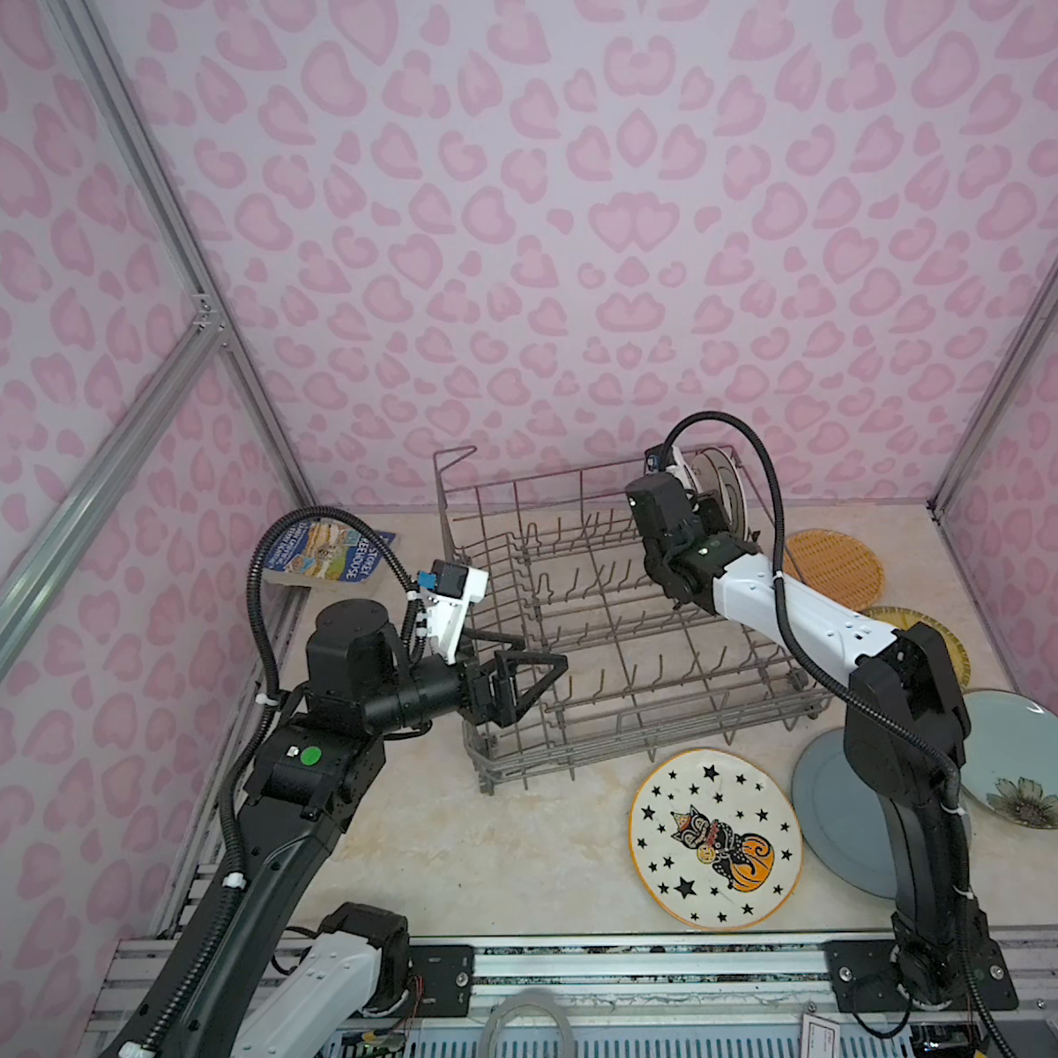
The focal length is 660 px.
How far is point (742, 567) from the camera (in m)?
0.671
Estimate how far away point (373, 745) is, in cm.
52.7
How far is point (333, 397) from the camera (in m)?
1.081
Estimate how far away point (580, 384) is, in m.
1.073
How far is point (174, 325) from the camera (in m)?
0.885
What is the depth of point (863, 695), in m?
0.532
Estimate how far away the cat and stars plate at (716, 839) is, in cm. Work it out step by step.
Endpoints: (628, 839), (804, 839)
Physical size ≈ 22.2 cm
Apparent size = 804 - 628 = 176 px
Depth = focal length × physical size / apparent size = 660 × 22.2 / 176 = 83.2 cm
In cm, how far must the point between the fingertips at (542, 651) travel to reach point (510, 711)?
10.1
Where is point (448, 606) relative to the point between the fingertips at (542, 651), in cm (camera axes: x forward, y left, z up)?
-6.5, 8.2, 5.1
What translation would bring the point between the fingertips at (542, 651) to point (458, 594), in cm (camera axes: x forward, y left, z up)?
-6.9, 7.2, 6.2
